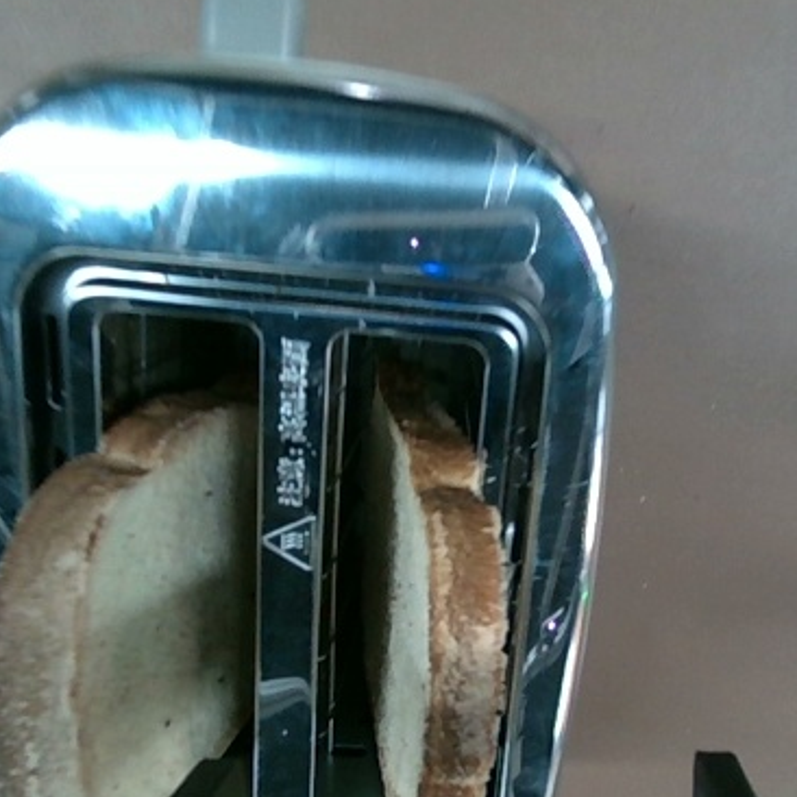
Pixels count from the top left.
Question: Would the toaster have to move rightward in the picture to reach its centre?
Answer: yes

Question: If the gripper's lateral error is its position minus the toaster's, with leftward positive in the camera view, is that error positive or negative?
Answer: negative

